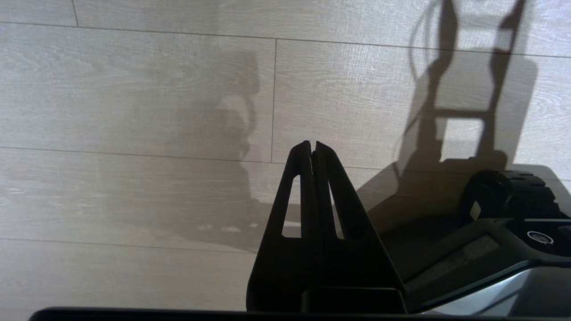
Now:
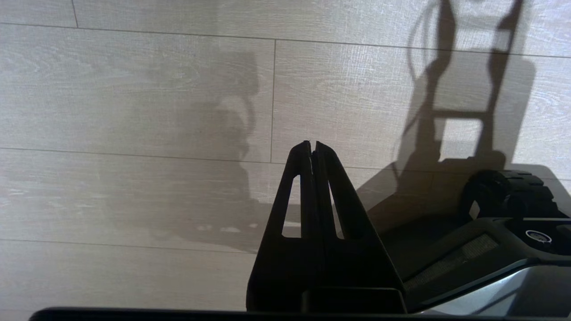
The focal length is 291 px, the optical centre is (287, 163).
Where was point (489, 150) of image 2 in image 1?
[490, 151]
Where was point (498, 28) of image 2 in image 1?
[501, 28]
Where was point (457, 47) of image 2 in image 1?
[459, 47]
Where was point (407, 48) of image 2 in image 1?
[409, 48]
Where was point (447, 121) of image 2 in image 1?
[448, 121]
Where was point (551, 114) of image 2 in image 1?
[553, 114]
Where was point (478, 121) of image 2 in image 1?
[479, 121]
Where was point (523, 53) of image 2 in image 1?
[526, 53]
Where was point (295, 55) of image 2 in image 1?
[295, 55]
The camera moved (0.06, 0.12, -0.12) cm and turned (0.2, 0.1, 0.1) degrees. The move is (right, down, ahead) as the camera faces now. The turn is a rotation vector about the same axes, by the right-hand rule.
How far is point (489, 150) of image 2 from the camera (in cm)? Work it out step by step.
Match in image 1: (490, 151)
Lens distortion: small
Corrected for the turn = (490, 151) rotated by (-0.2, -0.1, -0.1) degrees = (489, 152)
Shift in y = 152 − 150 = 2 px, too small to triangulate
Estimated depth ≈ 49.4 cm
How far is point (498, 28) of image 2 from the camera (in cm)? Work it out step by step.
Match in image 1: (501, 28)
Lens distortion: small
Corrected for the turn = (501, 28) rotated by (-0.2, -0.1, -0.1) degrees = (500, 29)
Shift in x = 500 − 498 = 2 px, too small to triangulate
Estimated depth ≈ 42.0 cm
